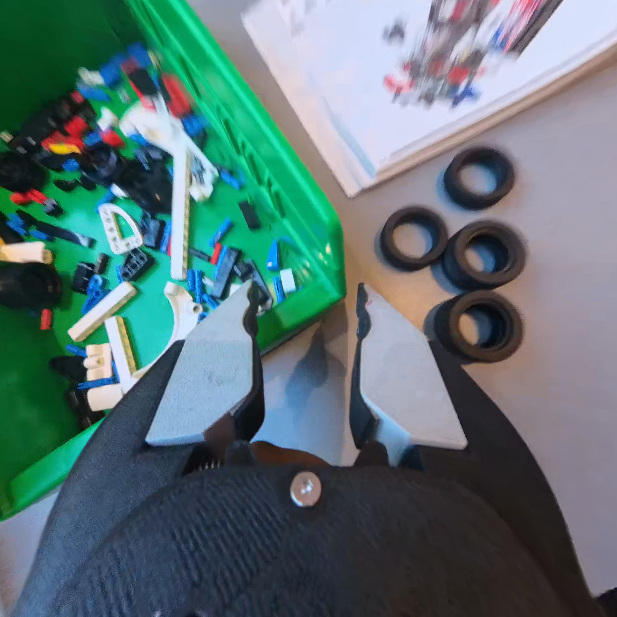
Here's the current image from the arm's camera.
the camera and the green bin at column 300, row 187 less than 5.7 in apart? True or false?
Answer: true
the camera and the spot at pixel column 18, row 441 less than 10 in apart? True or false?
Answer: true
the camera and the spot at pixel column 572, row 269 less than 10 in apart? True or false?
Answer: true
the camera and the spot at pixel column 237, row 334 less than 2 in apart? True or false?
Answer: false
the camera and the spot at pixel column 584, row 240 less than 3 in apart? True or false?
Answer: false
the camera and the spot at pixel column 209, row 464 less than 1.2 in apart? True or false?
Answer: false
